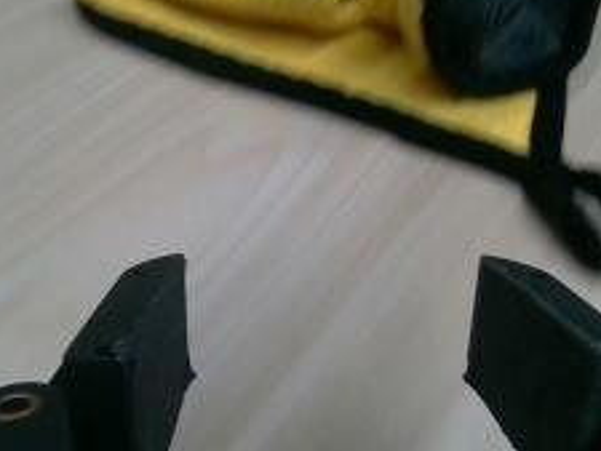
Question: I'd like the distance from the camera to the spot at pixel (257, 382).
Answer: 13.8 cm

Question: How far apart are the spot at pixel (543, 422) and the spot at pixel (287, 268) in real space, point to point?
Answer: 8.9 cm

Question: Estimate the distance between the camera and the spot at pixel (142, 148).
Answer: 18.2 cm

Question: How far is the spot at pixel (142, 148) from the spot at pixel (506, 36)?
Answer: 12.8 cm

